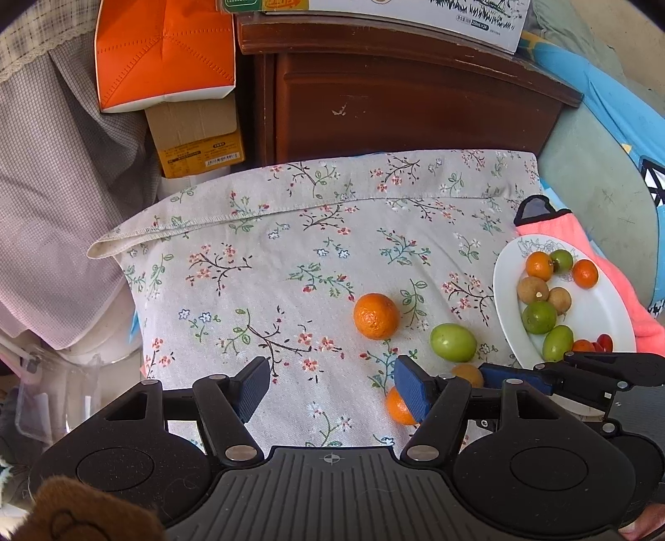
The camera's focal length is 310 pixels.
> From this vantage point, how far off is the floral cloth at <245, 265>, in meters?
It's 0.252 m away.
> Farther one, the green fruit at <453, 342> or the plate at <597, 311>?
The plate is deeper.
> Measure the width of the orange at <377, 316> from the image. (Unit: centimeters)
Something like 3.3 cm.
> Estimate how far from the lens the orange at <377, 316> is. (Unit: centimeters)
I'd estimate 20.5 cm.
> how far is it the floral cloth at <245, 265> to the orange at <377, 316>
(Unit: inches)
4.7 in or so.
